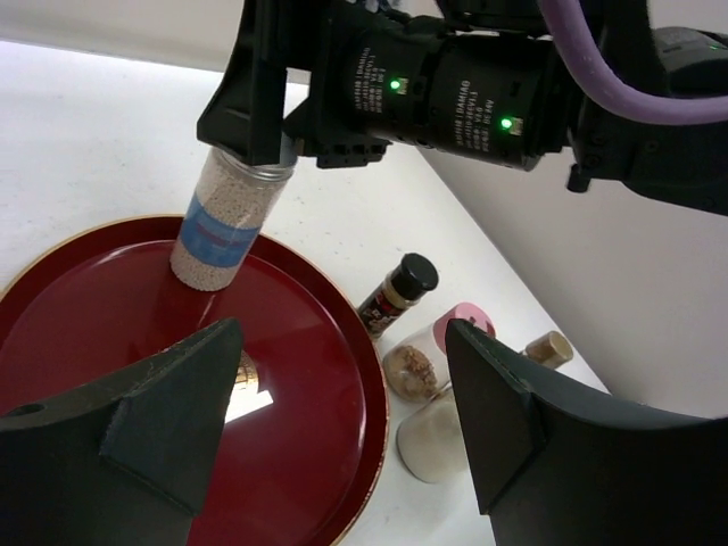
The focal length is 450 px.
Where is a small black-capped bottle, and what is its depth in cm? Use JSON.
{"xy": [415, 278], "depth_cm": 39.6}
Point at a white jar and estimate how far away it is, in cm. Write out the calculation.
Position in the image: (430, 444)
Endpoints: (422, 407), (439, 481)
Size in the image = √((439 - 422)² + (481 - 407)²) = 76 px
Real size ≈ 6.5 cm
Depth = focal length × real size / size in the image = 450 × 6.5 / 76 = 38.5 cm
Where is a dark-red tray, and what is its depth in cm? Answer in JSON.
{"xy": [99, 304], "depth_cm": 33.9}
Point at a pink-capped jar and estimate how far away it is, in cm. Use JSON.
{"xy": [415, 366], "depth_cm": 42.4}
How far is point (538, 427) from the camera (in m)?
0.079
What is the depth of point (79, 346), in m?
0.314
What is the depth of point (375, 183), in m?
0.661
